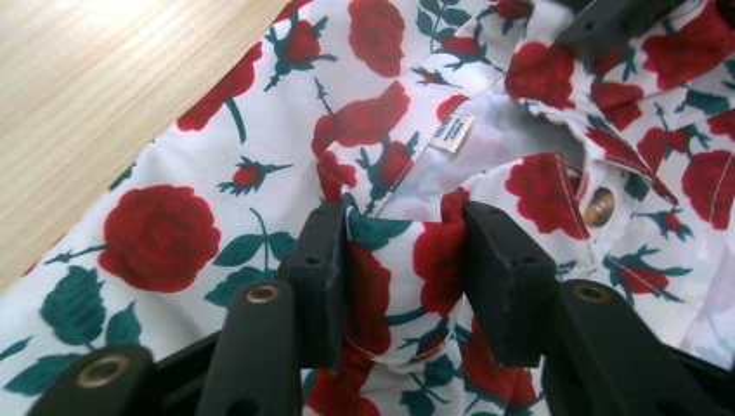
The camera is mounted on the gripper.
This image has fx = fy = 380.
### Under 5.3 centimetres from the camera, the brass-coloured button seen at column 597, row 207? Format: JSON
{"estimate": false}

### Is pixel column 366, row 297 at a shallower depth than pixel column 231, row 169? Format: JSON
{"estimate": true}

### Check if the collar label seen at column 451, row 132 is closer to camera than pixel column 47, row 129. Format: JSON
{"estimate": true}

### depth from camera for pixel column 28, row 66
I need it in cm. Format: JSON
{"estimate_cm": 15.6}

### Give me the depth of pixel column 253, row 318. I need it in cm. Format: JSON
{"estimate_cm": 6.2}

